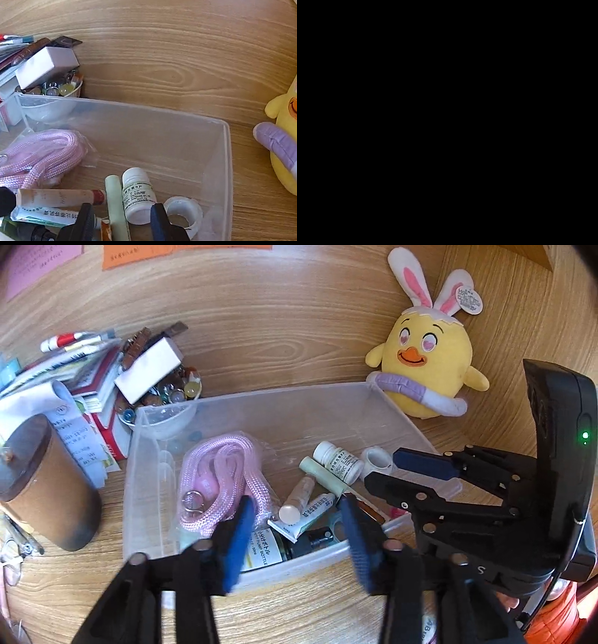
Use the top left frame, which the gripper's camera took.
Question: Depth to pixel (100, 95), please.
Answer: Roughly 342 millimetres from the viewpoint.

Question: Where along the depth axis is pixel (266, 150), counting from the camera?
Answer: About 266 millimetres.

Question: is pixel (238, 23) nearer to camera compared to pixel (63, 193)
Answer: No

Question: Estimate how far pixel (100, 95) lies from pixel (273, 179) in the physical scene.
Answer: It's about 294 millimetres.

Question: How far do you reckon pixel (238, 23) is from pixel (63, 193)?
Answer: Straight line: 287 millimetres.

Question: How far away from the viewer does pixel (235, 197) sit?
Answer: Roughly 200 millimetres.

Question: What's the distance to pixel (286, 75) from the camera position?
Answer: Depth: 251 millimetres.

Question: What is the depth value of pixel (273, 179)?
Answer: Roughly 221 millimetres from the viewpoint.

